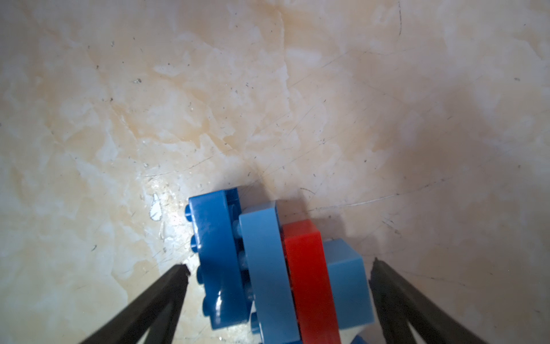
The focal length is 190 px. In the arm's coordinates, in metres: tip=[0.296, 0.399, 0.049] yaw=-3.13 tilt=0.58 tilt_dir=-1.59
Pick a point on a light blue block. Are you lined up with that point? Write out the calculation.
Light blue block: pixel (344, 261)
Going straight down, the gripper lands at: (277, 276)
Offset right in the image: about 0.035 m
Offset up in the image: about 0.008 m
Image right, in the arm's axes = (cos(yaw), sin(yaw)) = (cos(-3.13), sin(-3.13)) = (-1.000, -0.012)
Image up, in the arm's axes = (-sin(yaw), cos(yaw)) = (0.012, -1.000)
Move = offset right * image right + offset up * image up = 0.035 * (-1.000, -0.012) + 0.008 * (0.012, -1.000) = (-0.035, -0.008) m
New position = tip + move = (0.296, 0.399) + (-0.035, -0.008) = (0.261, 0.391) m
Distance to move = sqrt((-0.035)^2 + (-0.008)^2) = 0.036 m
Lined up (within 0.02 m)? 0.036 >= 0.02, so no
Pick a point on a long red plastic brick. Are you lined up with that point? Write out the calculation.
Long red plastic brick: pixel (310, 282)
Going straight down, the gripper lands at: (277, 276)
Offset right in the image: about 0.016 m
Offset up in the image: about -0.002 m
Image right, in the arm's axes = (cos(yaw), sin(yaw)) = (cos(-3.13), sin(-3.13)) = (-1.000, -0.012)
Image up, in the arm's axes = (-sin(yaw), cos(yaw)) = (0.012, -1.000)
Move = offset right * image right + offset up * image up = 0.016 * (-1.000, -0.012) + (-0.002) * (0.012, -1.000) = (-0.016, 0.002) m
New position = tip + move = (0.296, 0.399) + (-0.016, 0.002) = (0.280, 0.401) m
Distance to move = sqrt((-0.016)^2 + 0.002^2) = 0.016 m
Lined up (within 0.02 m)? 0.016 < 0.02, so yes
